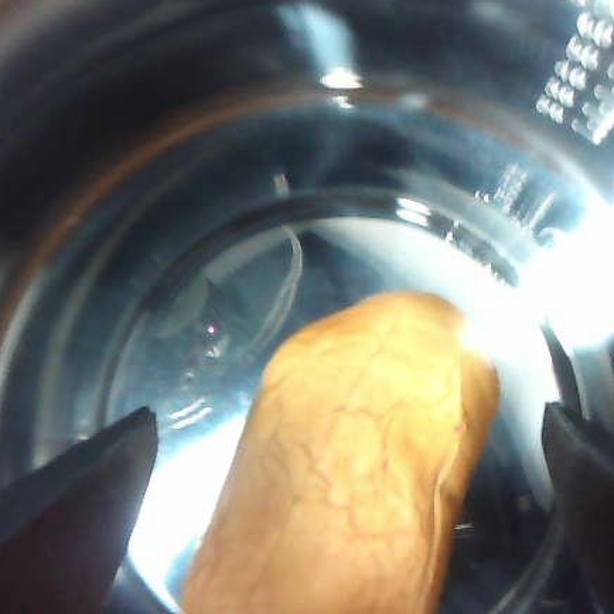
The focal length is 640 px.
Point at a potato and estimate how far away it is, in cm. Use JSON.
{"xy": [374, 409], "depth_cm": 11.6}
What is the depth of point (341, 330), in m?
0.125
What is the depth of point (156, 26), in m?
0.148
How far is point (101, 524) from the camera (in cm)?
10.1
